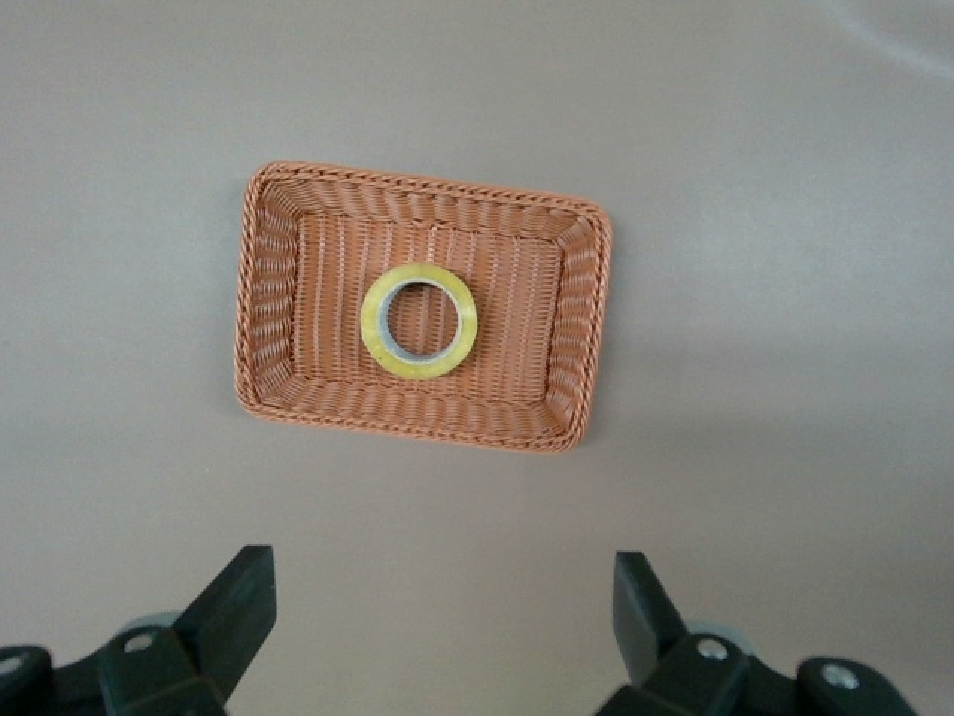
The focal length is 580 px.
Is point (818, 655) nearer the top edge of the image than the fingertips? no
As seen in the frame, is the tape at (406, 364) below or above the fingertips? above
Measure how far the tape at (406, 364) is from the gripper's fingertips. roughly 407 millimetres
